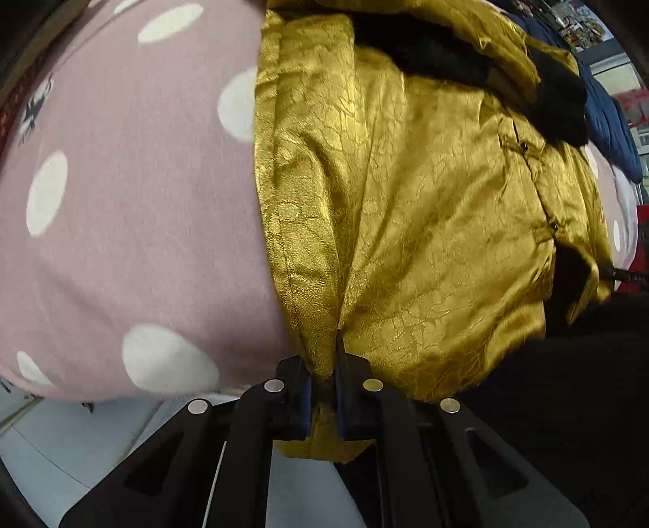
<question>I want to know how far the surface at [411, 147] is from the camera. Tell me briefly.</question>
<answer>That's 146 mm.</answer>
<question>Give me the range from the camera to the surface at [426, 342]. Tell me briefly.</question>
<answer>150 mm or so.</answer>
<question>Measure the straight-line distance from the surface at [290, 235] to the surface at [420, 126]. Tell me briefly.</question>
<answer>About 126 mm, straight-line.</answer>
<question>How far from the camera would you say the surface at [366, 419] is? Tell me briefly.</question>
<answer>Close to 67 mm.</answer>
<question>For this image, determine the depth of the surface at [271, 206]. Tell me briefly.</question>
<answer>It's 114 mm away.</answer>
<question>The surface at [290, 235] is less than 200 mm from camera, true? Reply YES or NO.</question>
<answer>YES</answer>
